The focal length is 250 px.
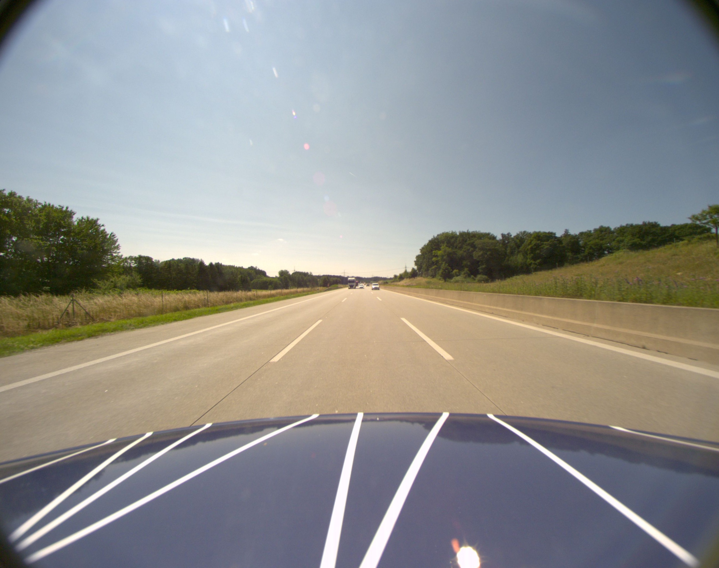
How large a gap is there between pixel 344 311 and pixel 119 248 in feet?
155

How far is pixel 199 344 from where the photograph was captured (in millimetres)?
7533

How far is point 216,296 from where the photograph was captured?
1013 inches

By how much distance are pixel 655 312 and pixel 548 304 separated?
115 inches

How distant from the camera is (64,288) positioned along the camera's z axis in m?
33.1

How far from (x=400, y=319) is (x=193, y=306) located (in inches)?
667

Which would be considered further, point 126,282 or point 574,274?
point 574,274

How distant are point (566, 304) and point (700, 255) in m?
39.4

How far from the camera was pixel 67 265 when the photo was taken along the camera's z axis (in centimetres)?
3485

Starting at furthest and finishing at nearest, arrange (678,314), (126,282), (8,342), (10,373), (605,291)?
(126,282) > (8,342) > (605,291) > (10,373) > (678,314)

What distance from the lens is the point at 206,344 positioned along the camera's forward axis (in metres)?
7.57

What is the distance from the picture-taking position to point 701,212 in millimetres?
29017

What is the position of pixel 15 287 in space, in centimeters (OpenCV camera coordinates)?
(-3660, 8, 2680)

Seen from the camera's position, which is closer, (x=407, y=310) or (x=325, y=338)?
(x=325, y=338)

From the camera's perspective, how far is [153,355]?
6.52 m

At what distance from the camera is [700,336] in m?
4.47

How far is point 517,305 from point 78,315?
63.9 ft

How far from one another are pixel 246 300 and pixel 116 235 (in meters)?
32.3

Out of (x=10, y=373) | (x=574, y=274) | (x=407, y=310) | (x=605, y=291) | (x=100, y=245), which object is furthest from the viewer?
(x=574, y=274)

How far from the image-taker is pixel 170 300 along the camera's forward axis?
64.6 ft

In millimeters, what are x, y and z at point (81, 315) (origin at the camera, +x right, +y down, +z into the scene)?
(-13616, 1381, 12326)

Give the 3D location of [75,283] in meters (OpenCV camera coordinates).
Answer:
(-37.83, -0.49, 33.45)

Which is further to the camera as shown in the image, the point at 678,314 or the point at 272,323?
the point at 272,323
